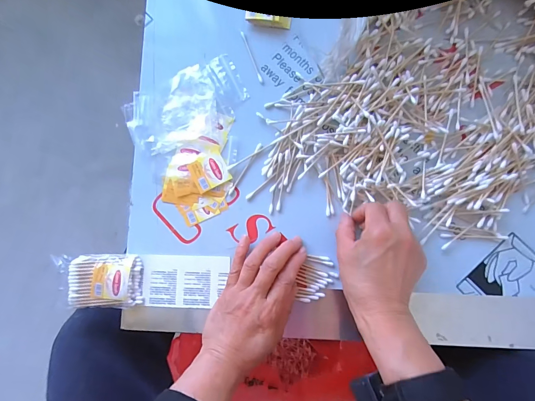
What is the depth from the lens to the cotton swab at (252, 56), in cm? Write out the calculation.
Opposite edges: (241, 31), (263, 85)
Real size across the line of sight ≈ 7.2 cm
Apparent size = √((263 - 241)² + (85 - 31)²) = 58 px
Focal length ≈ 320 px
Depth = focal length · real size / apparent size = 320 · 7.2 / 58 = 39.7 cm
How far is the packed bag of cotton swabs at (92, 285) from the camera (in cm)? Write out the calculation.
Opposite edges: (61, 282), (143, 281)
Real size across the line of sight ≈ 9.6 cm
Apparent size = √((143 - 61)² + (282 - 281)²) = 82 px
Depth = focal length · real size / apparent size = 320 · 9.6 / 82 = 37.5 cm
